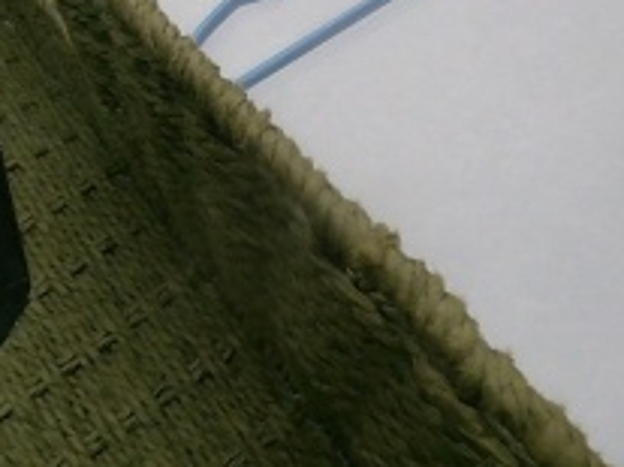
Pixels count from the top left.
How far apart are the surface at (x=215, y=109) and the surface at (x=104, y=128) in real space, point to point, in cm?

Around 11.9 cm, point to point.

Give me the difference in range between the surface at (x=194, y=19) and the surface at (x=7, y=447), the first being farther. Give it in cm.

9.2 cm more distance.

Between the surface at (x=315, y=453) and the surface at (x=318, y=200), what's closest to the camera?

It's the surface at (x=318, y=200).

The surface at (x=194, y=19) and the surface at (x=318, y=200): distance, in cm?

Close to 20.6 cm.

